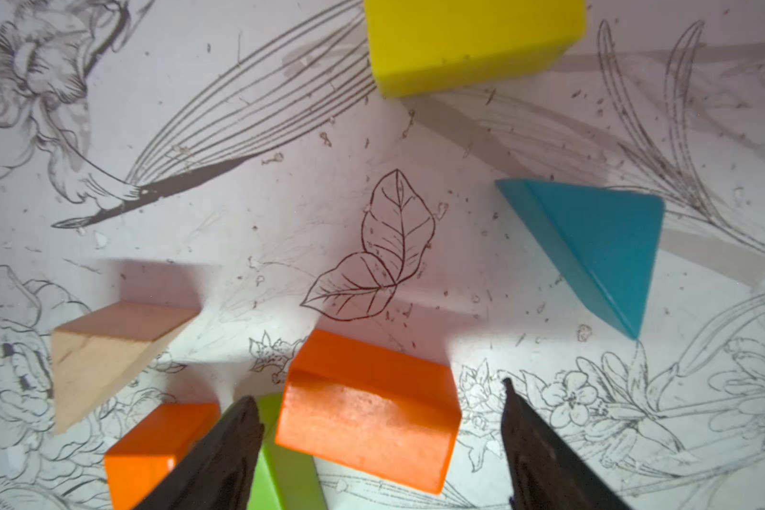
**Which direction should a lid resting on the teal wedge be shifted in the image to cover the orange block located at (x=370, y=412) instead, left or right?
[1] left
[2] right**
[1] left

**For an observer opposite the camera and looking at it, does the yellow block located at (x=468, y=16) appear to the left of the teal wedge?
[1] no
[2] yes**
[1] no

